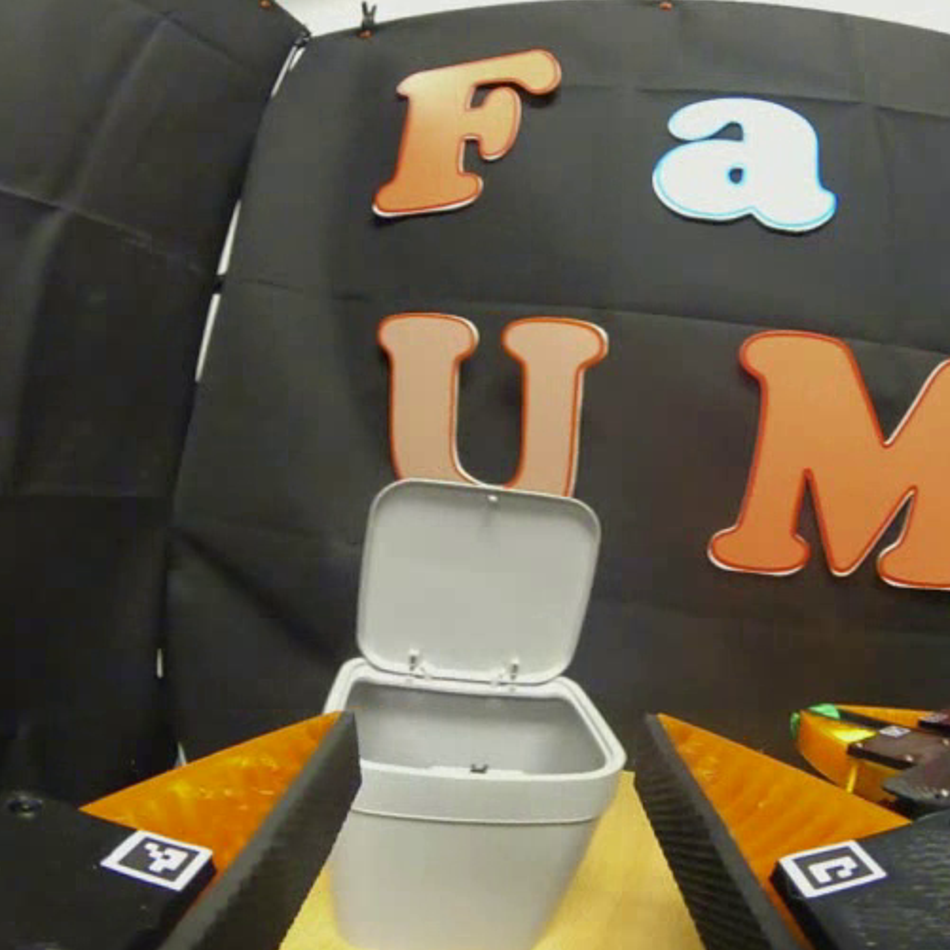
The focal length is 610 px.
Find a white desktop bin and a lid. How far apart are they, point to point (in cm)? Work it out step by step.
White desktop bin: at (488, 746), depth ≈ 54.9 cm
Lid: at (478, 550), depth ≈ 54.8 cm
Difference in the image plane ≈ 24.4 cm
Depth difference = 54.9 − 54.8 = 0.1 cm
Straight-line distance = √(difference in the image plane² + depth difference²) = √(24.4² + 0.1²) = 24.4 cm
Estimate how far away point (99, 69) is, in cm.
57.9
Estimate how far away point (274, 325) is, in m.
0.917
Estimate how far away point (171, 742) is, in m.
0.829
